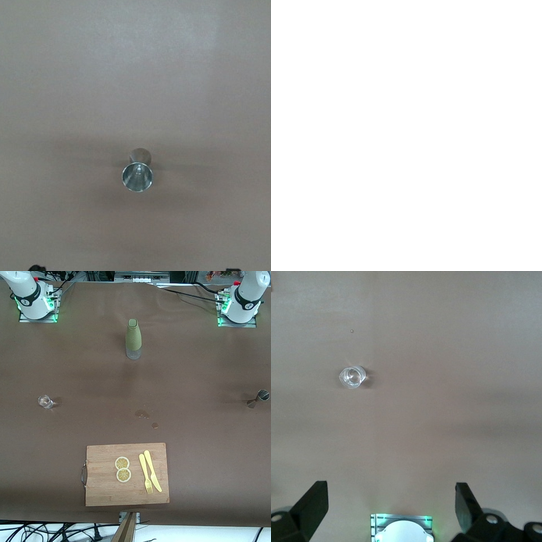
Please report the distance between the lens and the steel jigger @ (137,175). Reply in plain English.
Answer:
48.0 cm, roughly.
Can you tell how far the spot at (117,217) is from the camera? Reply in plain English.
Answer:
The spot at (117,217) sits about 60.6 cm away.
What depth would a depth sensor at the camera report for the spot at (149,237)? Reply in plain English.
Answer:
Estimated at 61.2 cm.
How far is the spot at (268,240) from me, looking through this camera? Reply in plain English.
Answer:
Estimated at 60.4 cm.
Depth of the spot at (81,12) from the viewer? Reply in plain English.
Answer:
The camera is 53.6 cm from the spot at (81,12).
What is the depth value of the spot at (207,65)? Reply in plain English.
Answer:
Roughly 54.3 cm from the viewpoint.
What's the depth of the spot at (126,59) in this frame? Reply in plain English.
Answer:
I'd estimate 54.7 cm.
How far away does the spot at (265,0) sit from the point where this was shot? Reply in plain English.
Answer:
I'd estimate 51.9 cm.
